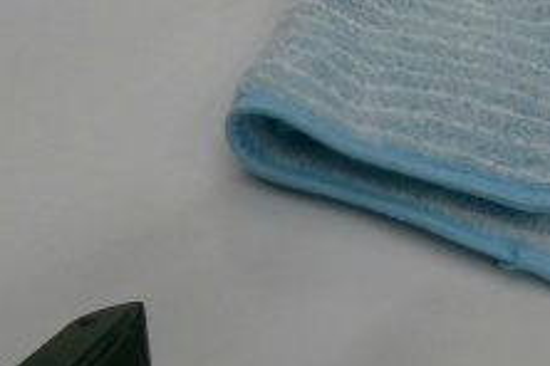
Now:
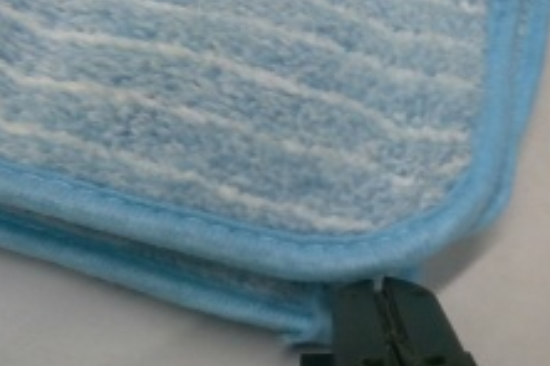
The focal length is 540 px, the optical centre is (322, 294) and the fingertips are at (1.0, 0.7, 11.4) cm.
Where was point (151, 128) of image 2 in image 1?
[439, 130]
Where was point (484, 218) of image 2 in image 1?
out of view
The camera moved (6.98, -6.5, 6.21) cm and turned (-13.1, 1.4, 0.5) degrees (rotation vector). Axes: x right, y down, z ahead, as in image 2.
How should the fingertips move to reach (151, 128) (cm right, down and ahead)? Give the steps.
Match in image 1: (439, 130)
Lens distortion: small
With the camera's turn undone = (439, 130) rotated by (13.1, -1.4, -0.5) degrees = (435, -17)
Shift in x = 435 − 151 = 284 px
Pixels from centre = 435 − 322 = 113 px
Depth = (focal length × move right − pixels from centre × move ahead) / shift = (540 × 6.98 − 113 × 6.21) / 284 = (3769.2 − 701.73) / 284 = 3067.47 / 284 = 10.8 cm
Right of the camera = (x − centre x) × depth / focal length = (151 − 322) × 10.8 / 540 = -3.4 cm
Down from the camera = (y − centre y) × depth / focal length = (128 − 294) × 10.8 / 540 = -3.3 cm
From the fingertips = (right, down, depth) − fingertips = (-3.4, -3.3, 10.8) − (1.0, 0.7, 11.4) = (-4.4, -4.0, -0.6) cm
Between the fingers? no
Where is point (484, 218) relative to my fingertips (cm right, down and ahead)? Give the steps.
Match in image 1: out of view, so can't triangulate
Estimated depth ≈ 11.9 cm
Right of the camera = (x − centre x) × depth / focal length = (484 − 322) × 11.9 / 540 = 3.6 cm
Down from the camera = (y − centre y) × depth / focal length = (218 − 294) × 11.9 / 540 = -1.7 cm
From the fingertips = (right, down, depth) − fingertips = (3.6, -1.7, 11.9) − (1.0, 0.7, 11.4) = (2.6, -2.4, 0.5) cm
Between the fingers? no
